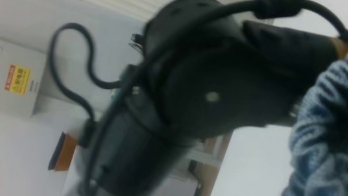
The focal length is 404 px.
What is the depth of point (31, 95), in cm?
299.3
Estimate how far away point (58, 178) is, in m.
3.292
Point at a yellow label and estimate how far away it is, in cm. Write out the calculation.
Location: (19, 78)
Edge pixels: (14, 92), (20, 66)
Size in pixels = sqrt((20 - 14)^2 + (92 - 66)^2) = 27 px
Actual size: about 19.7 cm
Depth = focal length * actual size / size in pixels = 404 * 19.7 / 27 = 294.8 cm
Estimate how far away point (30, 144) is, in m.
3.154
